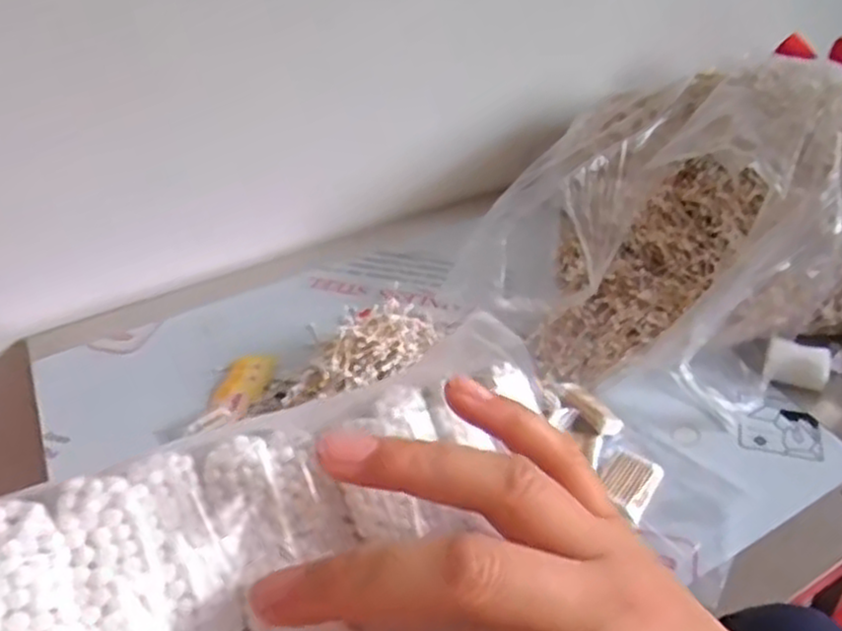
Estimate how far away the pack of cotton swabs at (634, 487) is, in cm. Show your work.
Opposite edges: (657, 464), (627, 519)
Physical span ≈ 6.6 cm
Apparent span = sqrt((657 - 627)^2 + (519 - 464)^2) = 63 px
Focal length ≈ 760 px
Depth = focal length * physical span / apparent span = 760 * 6.6 / 63 = 79.6 cm
